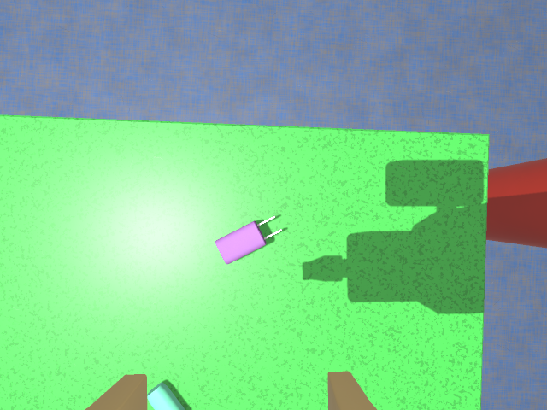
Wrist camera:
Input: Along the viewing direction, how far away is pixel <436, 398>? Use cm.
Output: About 31.9 cm.
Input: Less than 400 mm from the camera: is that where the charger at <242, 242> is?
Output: Yes.
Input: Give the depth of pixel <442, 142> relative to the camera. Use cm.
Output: Pixel <442, 142> sits about 32.2 cm away.
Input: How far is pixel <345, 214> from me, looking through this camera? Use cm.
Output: It's 32.1 cm away.
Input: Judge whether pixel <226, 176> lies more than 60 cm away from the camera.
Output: No.
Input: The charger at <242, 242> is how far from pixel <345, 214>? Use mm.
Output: About 96 mm, straight-line.
